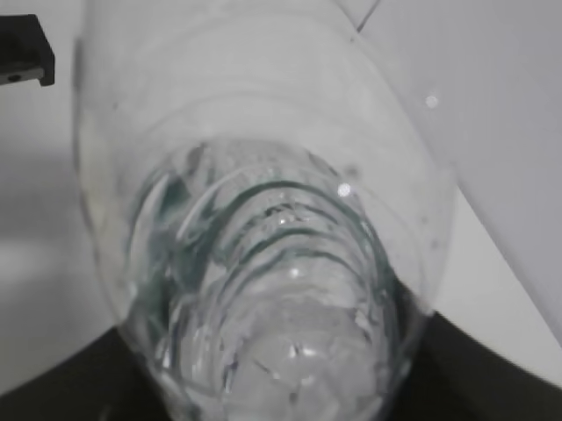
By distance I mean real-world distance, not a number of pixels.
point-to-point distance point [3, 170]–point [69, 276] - 8 cm
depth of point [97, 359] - 7 cm
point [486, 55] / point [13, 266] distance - 41 cm
